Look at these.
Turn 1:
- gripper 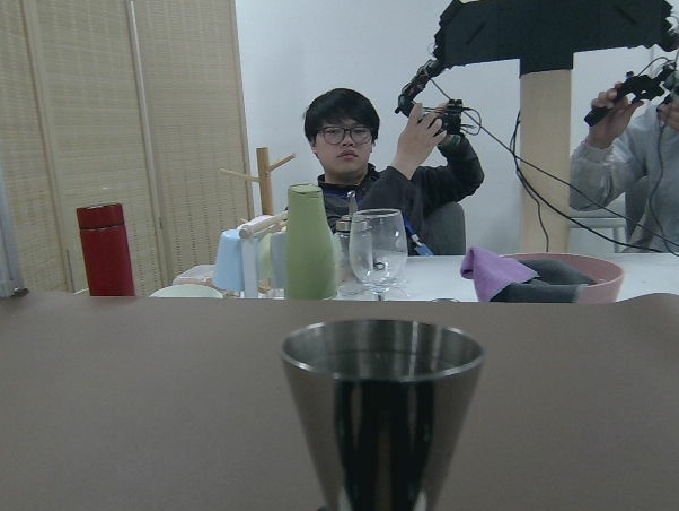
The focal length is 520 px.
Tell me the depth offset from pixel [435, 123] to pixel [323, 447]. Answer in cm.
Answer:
-108.3 centimeters
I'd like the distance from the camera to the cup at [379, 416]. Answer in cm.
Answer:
13.6 centimeters
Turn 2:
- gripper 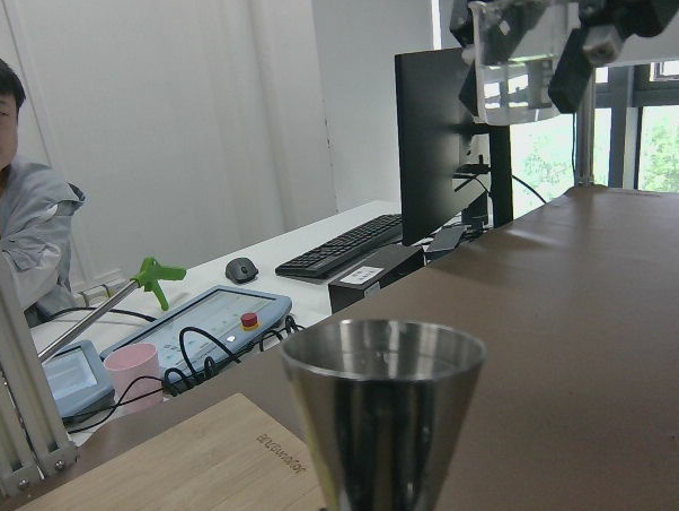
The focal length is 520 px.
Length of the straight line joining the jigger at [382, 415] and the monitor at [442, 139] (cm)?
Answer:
89.8 centimeters
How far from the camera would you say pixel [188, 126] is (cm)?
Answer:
261.0 centimeters
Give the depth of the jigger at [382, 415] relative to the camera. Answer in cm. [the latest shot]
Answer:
12.1 centimeters
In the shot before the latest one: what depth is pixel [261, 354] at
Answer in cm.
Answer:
48.4 centimeters
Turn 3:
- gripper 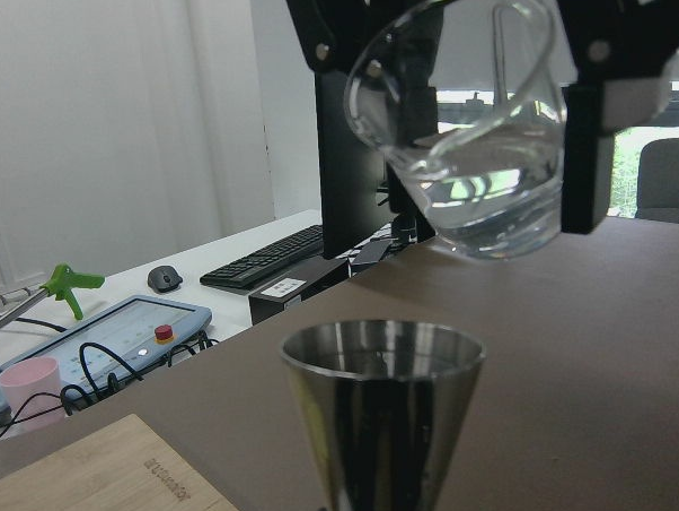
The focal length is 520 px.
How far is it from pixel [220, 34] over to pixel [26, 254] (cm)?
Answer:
127.9 centimeters
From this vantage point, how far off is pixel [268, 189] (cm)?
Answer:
238.2 centimeters
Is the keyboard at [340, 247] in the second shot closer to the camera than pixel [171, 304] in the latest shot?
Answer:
no
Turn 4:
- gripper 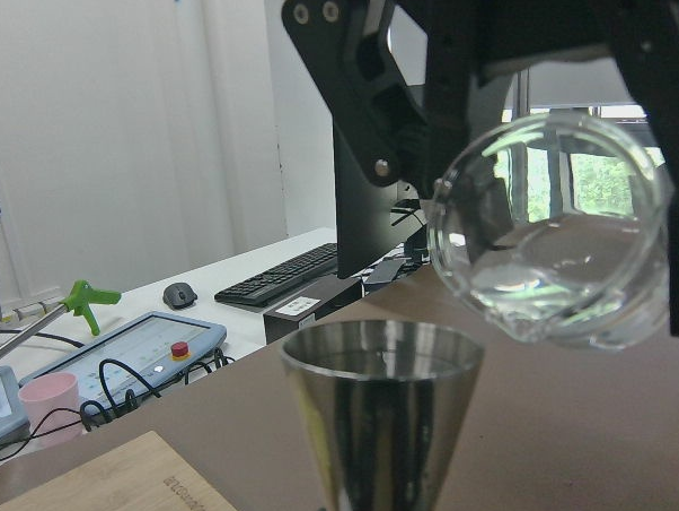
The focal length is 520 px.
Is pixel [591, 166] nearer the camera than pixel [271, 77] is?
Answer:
yes
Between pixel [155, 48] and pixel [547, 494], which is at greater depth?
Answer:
pixel [155, 48]
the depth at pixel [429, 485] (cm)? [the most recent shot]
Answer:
14.3 centimeters
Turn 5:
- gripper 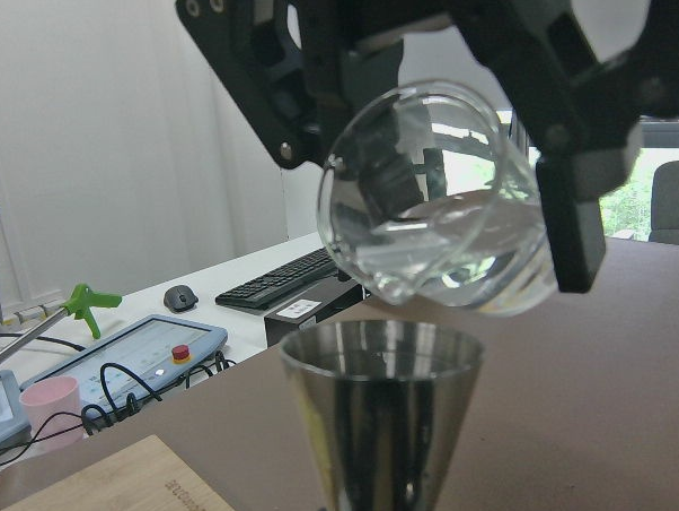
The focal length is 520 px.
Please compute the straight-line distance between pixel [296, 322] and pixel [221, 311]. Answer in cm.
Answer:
30.2 centimeters
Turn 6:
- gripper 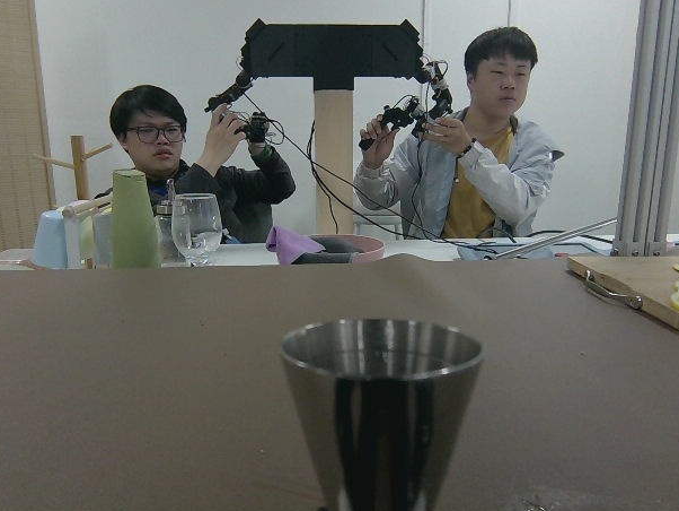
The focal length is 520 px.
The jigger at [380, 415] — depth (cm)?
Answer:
14.6 centimeters
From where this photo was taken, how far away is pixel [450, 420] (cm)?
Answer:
15.7 centimeters
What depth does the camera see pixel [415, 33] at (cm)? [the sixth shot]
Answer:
126.3 centimeters
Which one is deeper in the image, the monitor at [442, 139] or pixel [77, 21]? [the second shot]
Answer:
pixel [77, 21]
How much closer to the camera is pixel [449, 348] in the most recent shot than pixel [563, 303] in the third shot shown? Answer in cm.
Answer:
57.6 centimeters
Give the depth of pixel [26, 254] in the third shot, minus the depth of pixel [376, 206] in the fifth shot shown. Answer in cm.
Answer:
213.5 centimeters
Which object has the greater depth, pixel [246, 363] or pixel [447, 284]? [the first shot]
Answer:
pixel [447, 284]
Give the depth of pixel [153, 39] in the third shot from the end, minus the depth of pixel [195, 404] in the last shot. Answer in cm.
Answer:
216.6 centimeters
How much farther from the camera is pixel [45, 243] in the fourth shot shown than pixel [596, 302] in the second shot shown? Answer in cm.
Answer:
162.0 centimeters
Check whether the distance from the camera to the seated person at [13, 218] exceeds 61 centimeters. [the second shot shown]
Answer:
yes
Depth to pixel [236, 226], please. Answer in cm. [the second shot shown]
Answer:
289.9 centimeters
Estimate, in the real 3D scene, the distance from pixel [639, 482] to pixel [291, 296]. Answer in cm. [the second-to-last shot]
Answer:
85.6 centimeters
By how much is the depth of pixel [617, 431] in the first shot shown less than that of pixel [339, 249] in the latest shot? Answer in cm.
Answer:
57.7 centimeters
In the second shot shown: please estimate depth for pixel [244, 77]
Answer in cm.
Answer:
241.2 centimeters
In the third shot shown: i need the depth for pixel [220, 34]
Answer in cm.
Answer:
224.9 centimeters
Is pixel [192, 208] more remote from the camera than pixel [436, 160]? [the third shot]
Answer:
yes
